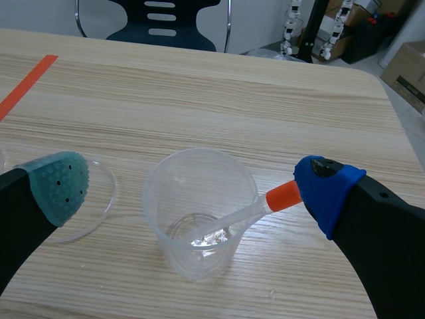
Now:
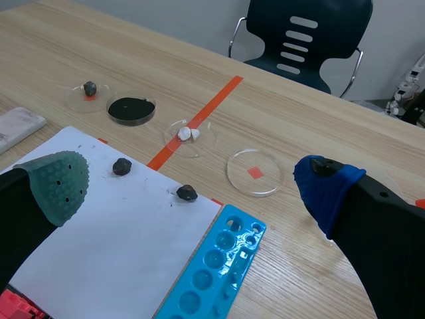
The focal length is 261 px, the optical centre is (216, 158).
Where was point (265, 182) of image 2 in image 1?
[88, 209]
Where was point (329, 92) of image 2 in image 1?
[212, 48]
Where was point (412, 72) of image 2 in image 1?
[292, 8]
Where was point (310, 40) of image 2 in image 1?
out of view
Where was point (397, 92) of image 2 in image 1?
[286, 32]
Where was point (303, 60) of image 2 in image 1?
[174, 18]
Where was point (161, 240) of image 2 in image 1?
out of view
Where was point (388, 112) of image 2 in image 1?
[284, 54]
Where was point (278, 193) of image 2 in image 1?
[107, 221]
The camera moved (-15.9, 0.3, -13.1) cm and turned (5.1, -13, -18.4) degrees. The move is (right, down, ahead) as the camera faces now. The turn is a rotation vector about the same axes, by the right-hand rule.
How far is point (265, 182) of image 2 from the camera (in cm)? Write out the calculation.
In image 1: (88, 209)
Lens distortion: small
Corrected for the turn = (88, 209) rotated by (-5.1, 13, 18.4) degrees = (141, 197)
Parallax in x = 141 − 265 = -124 px
Pixels from centre = 141 − 216 = -75 px
Depth = (focal length × move right − pixels from centre × move ahead) ÷ parallax = (261 × (-15.9) − (-75) × (-13.1)) ÷ (-124) = (-4149.9 − 982.5) ÷ (-124) = -5132.4 ÷ (-124) = 41.4 cm
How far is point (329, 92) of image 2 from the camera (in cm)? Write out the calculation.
In image 1: (212, 48)
Lens distortion: small
Corrected for the turn = (212, 48) rotated by (-5.1, 13, 18.4) degrees = (302, 84)
Parallax in x = 302 − 329 = -27 px
Pixels from centre = 302 − 216 = 86 px
Depth = (focal length × move right − pixels from centre × move ahead) ÷ parallax = (261 × (-15.9) − 86 × (-13.1)) ÷ (-27) = (-4149.9 − (-1126.6)) ÷ (-27) = -3023.3 ÷ (-27) = 112.0 cm
